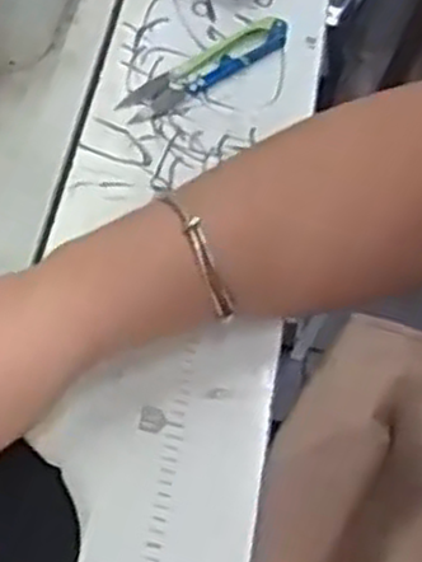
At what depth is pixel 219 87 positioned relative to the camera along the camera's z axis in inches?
19.86

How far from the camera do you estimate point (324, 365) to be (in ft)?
2.046

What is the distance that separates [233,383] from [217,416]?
1.6 centimetres

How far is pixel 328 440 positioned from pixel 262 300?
205 mm

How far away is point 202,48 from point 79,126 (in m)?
0.083

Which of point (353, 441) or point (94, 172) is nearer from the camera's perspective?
point (94, 172)

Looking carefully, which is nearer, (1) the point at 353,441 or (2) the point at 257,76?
(2) the point at 257,76

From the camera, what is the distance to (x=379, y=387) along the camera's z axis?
0.605 meters

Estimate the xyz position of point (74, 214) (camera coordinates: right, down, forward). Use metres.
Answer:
(-0.067, -0.033, 0.466)

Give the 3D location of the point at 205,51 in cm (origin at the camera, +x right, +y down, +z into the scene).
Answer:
(-0.3, -12.5, 51.3)

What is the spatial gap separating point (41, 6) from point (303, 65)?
14.9cm

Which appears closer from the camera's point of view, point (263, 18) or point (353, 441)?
point (263, 18)

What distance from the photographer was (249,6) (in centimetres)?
53.0

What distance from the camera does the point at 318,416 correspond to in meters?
0.605

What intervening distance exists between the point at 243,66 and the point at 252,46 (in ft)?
0.043

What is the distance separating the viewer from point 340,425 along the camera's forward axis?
59.4cm

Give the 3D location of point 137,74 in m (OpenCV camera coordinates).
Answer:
(-0.039, -0.112, 0.509)

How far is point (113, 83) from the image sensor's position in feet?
1.664

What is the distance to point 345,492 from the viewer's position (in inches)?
22.38

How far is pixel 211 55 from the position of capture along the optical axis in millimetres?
510

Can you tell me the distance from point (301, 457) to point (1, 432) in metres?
0.261
